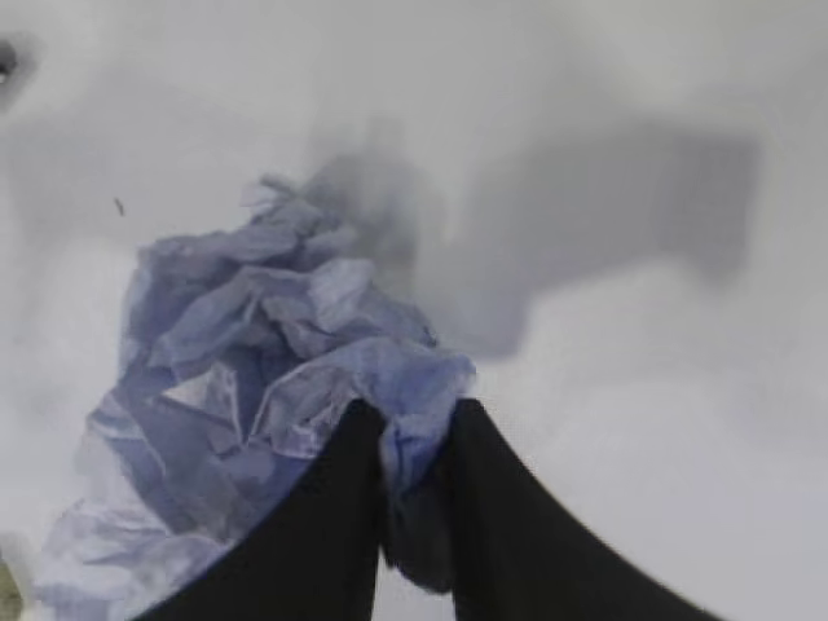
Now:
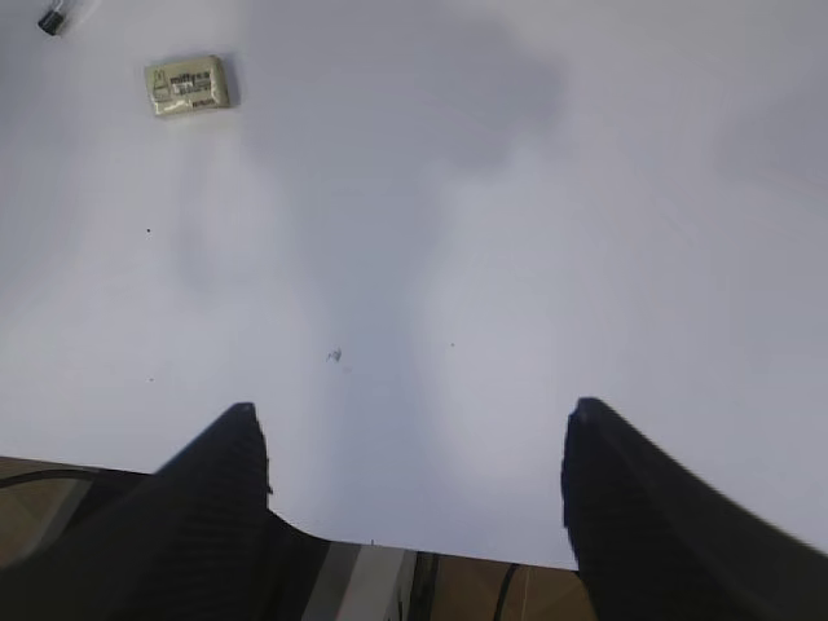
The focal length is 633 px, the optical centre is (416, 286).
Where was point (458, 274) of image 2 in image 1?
out of view
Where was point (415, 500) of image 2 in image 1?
out of view
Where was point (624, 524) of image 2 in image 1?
on the gripper
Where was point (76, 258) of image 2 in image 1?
out of view
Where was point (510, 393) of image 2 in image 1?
out of view
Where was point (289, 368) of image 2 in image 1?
out of view
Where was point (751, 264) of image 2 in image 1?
out of view
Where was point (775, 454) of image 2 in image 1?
out of view
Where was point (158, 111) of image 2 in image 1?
out of view
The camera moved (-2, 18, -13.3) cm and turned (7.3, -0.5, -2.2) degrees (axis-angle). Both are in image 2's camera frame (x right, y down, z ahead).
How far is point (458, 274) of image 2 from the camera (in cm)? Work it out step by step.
In image 1: out of view, so can't triangulate
Depth ~ 29.7 cm
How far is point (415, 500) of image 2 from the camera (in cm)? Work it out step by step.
In image 1: out of view, so can't triangulate
Depth ~ 32.1 cm
